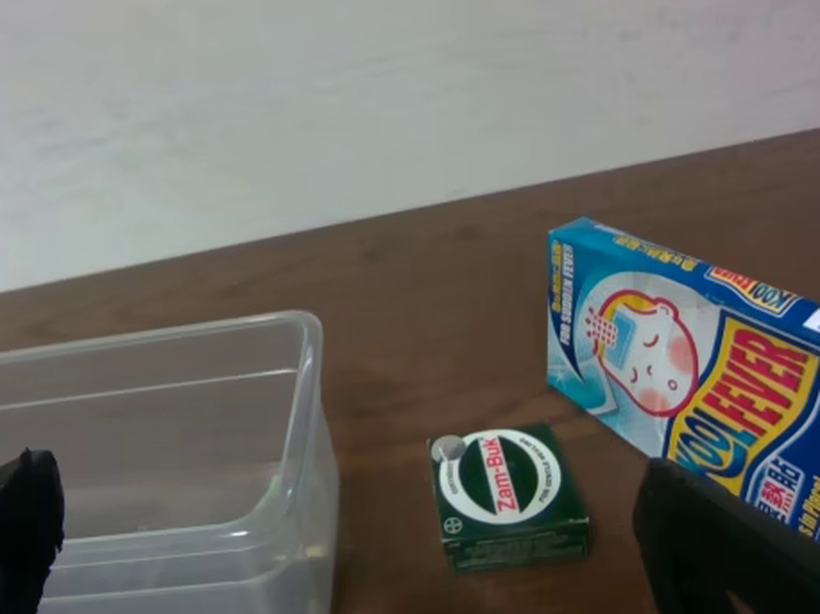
Looking at the image, is the blue box located at (760, 387) to the left or to the right of the gripper's fingertips?
right
The blue box located at (760, 387) is fixed in place; which horizontal direction should the round label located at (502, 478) be shifted to reach it?
right
